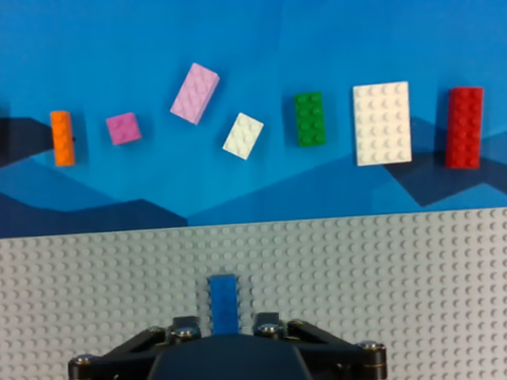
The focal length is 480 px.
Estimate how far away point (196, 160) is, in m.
0.298
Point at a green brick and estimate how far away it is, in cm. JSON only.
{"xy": [306, 100], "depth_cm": 28.7}
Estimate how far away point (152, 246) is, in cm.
30.0
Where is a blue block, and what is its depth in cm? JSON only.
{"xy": [222, 283], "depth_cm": 29.2}
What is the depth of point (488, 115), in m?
0.296
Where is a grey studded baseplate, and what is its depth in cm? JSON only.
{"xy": [437, 284], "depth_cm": 30.5}
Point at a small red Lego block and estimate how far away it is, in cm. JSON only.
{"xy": [466, 96], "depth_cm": 28.5}
